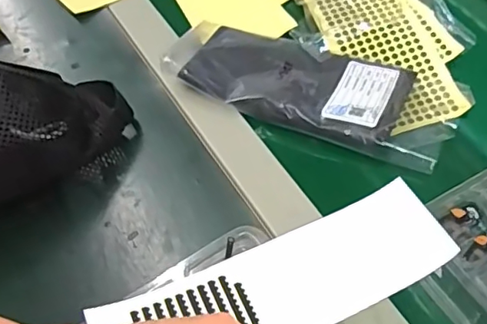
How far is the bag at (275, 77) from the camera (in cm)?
47.7
